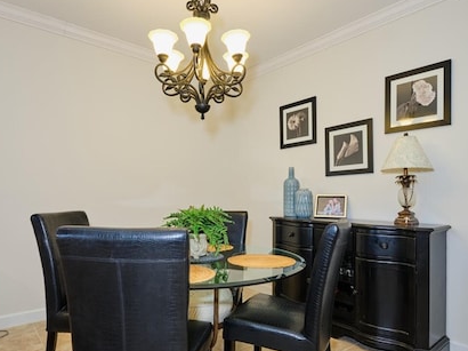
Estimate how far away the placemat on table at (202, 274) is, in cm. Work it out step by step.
Endpoints: (189, 274), (215, 274)
Real size ≈ 13.3 cm
Apparent size = 215 − 189 = 26 px
Focal length ≈ 320 px
Distance = focal length × real size / apparent size = 320 × 13.3 / 26 = 163.7 cm
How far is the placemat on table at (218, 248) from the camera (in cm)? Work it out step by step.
Endpoints: (207, 247), (233, 248)
Real size ≈ 18.1 cm
Apparent size = √((233 − 207)² + (248 − 247)²) = 26 px
Distance = focal length × real size / apparent size = 320 × 18.1 / 26 = 222.8 cm
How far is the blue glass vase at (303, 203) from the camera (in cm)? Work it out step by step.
Endpoints: (303, 188), (303, 218)
Real size ≈ 28.5 cm
Apparent size = 218 − 188 = 30 px
Distance = focal length × real size / apparent size = 320 × 28.5 / 30 = 304.0 cm
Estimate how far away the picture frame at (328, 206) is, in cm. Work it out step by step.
Endpoints: (314, 206), (347, 206)
Real size ≈ 29.5 cm
Apparent size = 347 − 314 = 33 px
Distance = focal length × real size / apparent size = 320 × 29.5 / 33 = 286.1 cm
